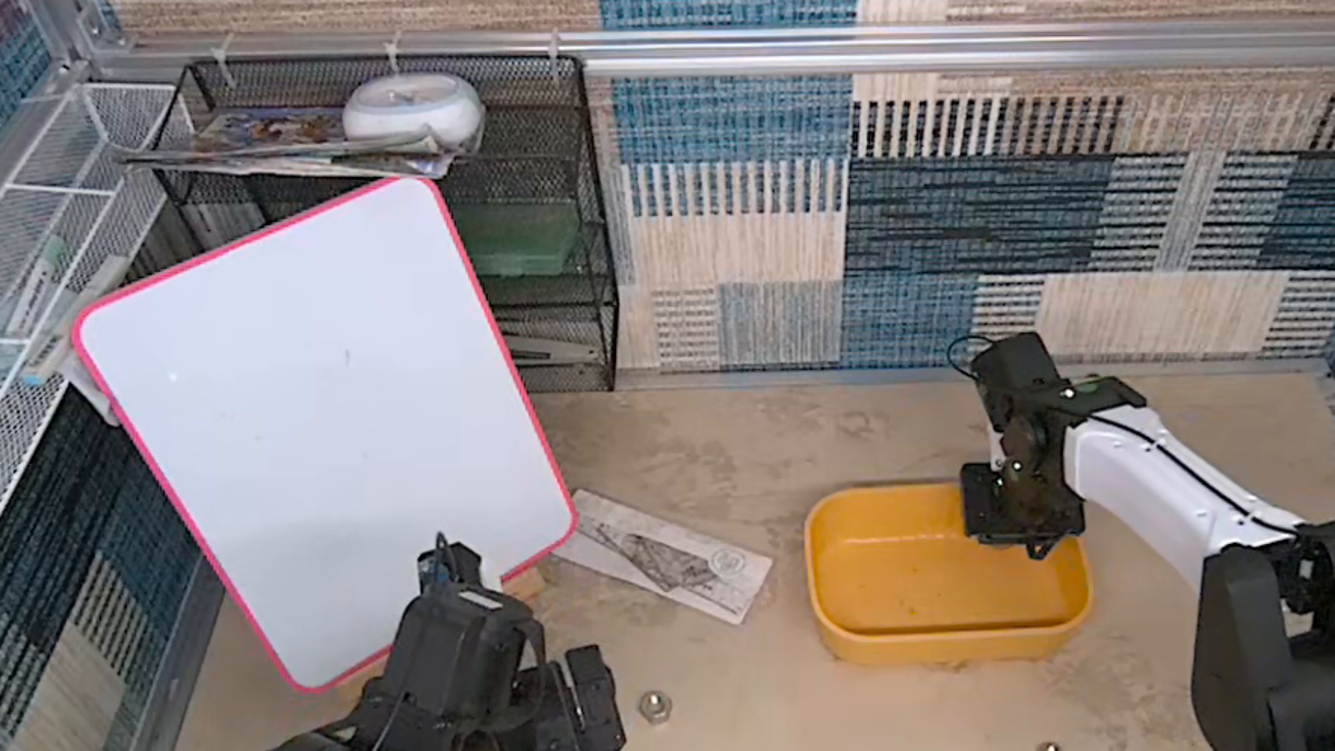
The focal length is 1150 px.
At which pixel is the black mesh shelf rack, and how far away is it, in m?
(506, 142), 1.044 m
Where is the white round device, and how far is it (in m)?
(428, 109), 0.904 m
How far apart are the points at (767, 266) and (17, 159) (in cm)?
64.2
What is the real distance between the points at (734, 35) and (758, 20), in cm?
2.5
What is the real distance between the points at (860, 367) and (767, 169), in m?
0.27
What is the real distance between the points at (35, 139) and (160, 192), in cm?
9.0
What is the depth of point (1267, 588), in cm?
62.1
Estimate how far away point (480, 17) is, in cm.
94.7
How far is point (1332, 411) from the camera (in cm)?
121.7
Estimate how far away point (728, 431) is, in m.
1.20
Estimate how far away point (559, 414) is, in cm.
121.0
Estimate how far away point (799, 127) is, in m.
1.04
